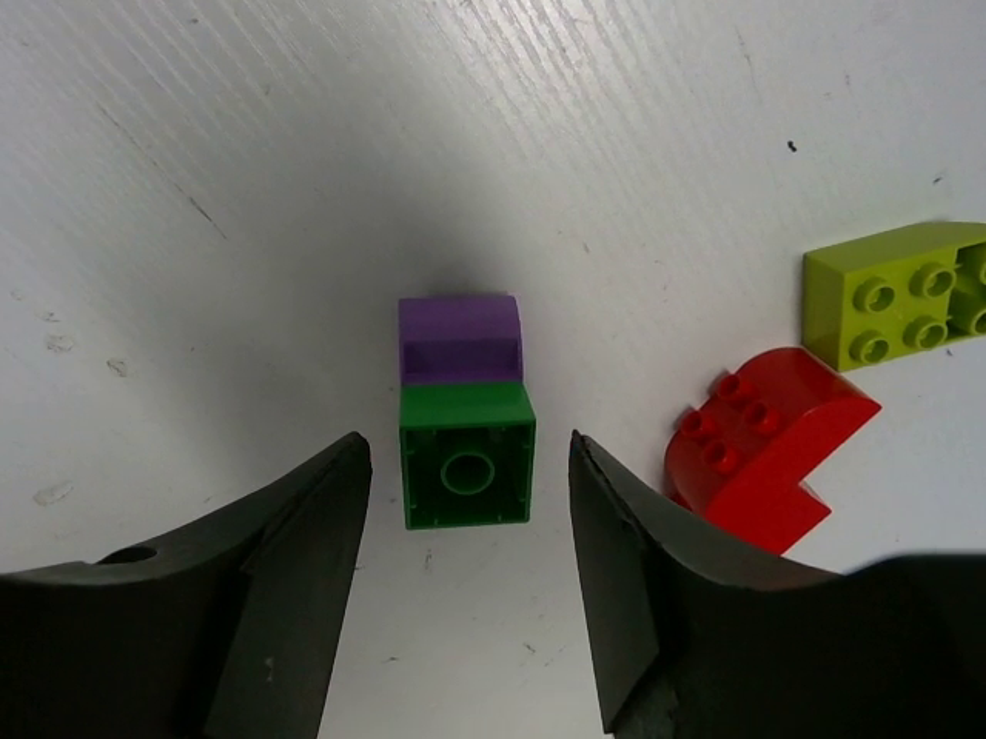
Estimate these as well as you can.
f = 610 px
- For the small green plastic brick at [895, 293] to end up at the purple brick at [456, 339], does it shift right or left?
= left
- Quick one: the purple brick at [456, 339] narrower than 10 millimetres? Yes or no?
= No.
